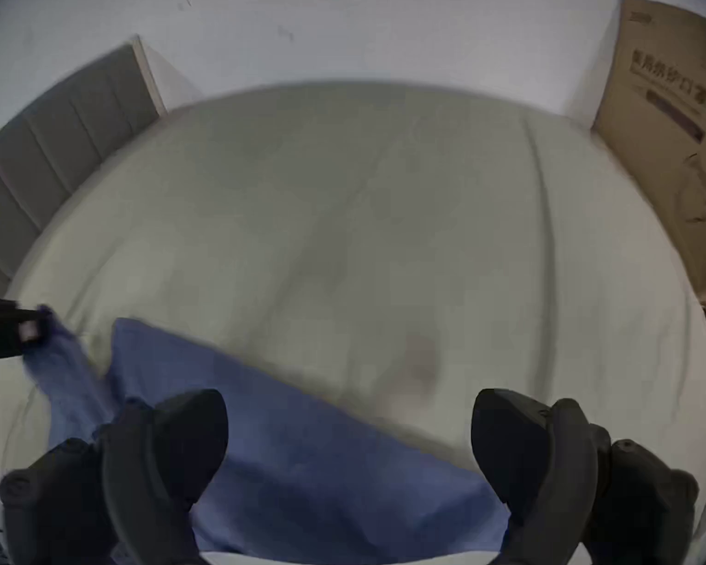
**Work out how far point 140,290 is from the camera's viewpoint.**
0.194m

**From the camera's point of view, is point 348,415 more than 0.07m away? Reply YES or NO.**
YES

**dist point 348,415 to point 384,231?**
0.141m

